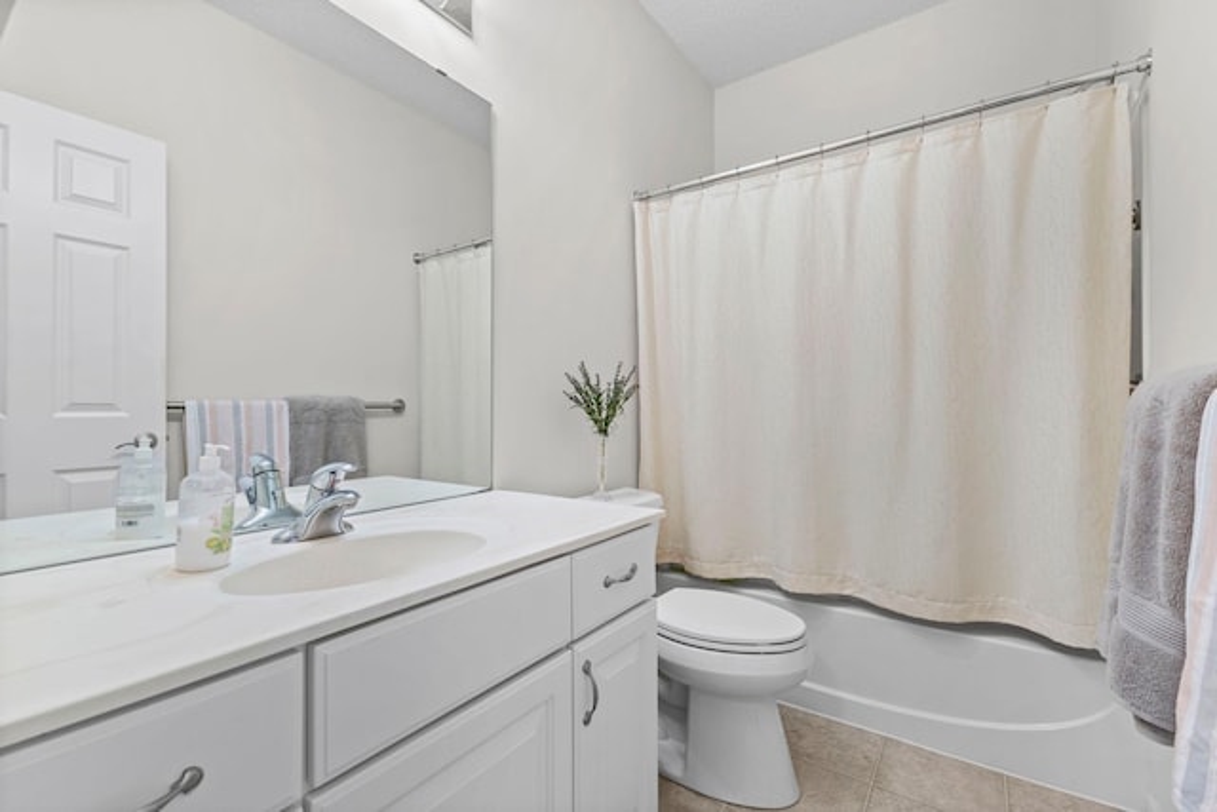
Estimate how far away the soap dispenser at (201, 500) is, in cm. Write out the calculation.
Edge pixels: (210, 444), (201, 572)
Physical span ~ 18.5 cm
Span in pixels = sqrt((210 - 201)**2 + (572 - 444)**2) = 128 px
Focal length ~ 550 px
Distance = focal length * physical span / span in pixels = 550 * 18.5 / 128 = 79.5 cm
